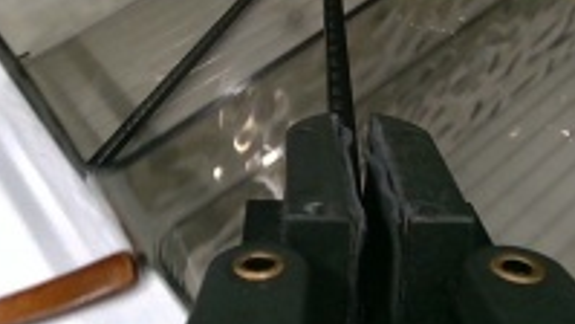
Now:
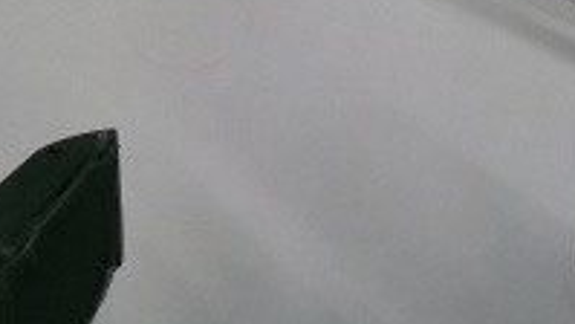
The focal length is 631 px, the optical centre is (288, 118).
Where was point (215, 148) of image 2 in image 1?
out of view
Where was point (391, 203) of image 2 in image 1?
out of view
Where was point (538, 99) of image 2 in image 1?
out of view
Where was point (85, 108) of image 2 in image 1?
out of view
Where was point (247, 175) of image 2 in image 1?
out of view
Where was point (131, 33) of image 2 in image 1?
out of view
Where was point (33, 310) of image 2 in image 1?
on the gripper
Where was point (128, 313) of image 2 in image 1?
out of view
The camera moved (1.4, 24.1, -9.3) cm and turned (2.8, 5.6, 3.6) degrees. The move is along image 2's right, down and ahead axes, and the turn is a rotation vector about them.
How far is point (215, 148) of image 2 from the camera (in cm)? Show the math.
Same point in image 1: out of view, so can't triangulate
Depth ≈ 17.1 cm
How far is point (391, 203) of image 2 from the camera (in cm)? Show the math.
Same point in image 1: out of view, so can't triangulate
Depth ≈ 15.5 cm
